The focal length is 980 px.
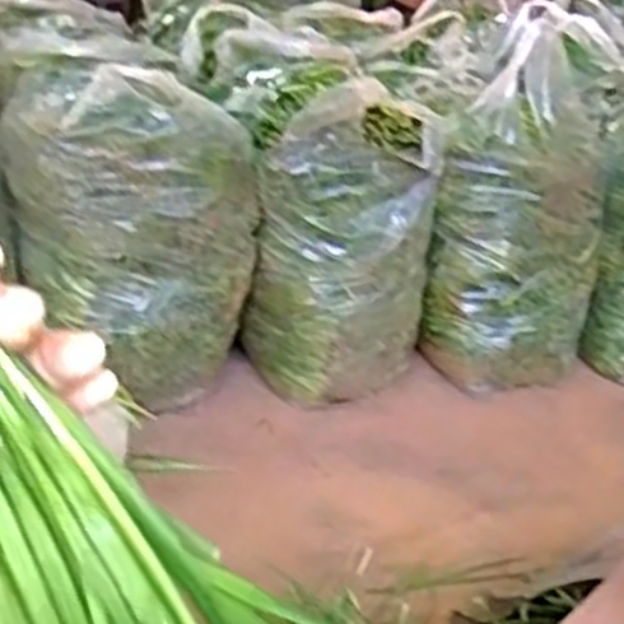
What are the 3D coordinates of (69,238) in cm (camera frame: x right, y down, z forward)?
(-34.8, -10.4, 142.8)

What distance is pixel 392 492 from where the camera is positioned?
57.16 inches

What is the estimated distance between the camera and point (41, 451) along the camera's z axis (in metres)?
0.316

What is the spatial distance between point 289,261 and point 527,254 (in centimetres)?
41.2

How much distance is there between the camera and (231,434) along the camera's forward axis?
60.59 inches

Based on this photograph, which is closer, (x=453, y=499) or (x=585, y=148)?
(x=453, y=499)

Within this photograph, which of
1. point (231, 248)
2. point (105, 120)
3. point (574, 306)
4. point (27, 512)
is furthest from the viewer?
point (574, 306)

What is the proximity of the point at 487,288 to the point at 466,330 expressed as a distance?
80 millimetres

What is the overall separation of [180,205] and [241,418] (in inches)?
13.92

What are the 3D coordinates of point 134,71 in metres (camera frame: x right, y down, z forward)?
(-0.270, -0.363, 1.536)

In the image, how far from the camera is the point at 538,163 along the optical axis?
1.598m

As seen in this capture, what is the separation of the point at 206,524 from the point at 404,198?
0.593m

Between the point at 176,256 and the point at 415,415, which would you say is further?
the point at 415,415

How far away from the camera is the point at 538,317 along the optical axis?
5.500 ft

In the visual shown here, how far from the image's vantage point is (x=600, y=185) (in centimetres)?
168.5

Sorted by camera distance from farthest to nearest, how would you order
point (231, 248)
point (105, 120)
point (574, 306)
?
point (574, 306), point (231, 248), point (105, 120)

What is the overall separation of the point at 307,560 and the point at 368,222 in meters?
0.533

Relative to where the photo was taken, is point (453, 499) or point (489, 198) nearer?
point (453, 499)

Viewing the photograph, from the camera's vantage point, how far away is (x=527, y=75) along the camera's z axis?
1.598 metres

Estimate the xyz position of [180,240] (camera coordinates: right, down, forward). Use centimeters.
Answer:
(-19.6, -10.6, 147.9)

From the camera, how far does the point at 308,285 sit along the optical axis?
1539 mm

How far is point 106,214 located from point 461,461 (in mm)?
661

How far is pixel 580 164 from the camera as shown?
1649mm
